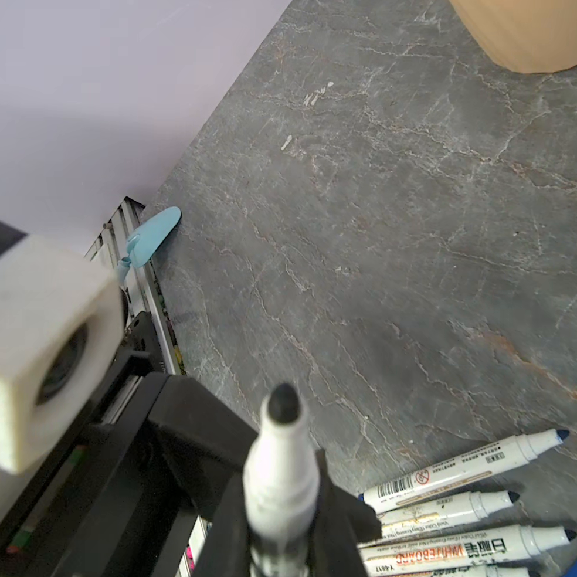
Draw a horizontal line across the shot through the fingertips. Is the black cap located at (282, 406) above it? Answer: Yes
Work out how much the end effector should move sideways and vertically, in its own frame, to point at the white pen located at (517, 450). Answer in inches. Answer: Right 5.1 in and down 3.3 in
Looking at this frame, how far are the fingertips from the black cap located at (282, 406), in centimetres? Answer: 5.0 cm
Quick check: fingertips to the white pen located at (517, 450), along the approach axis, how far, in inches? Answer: 3.3 in
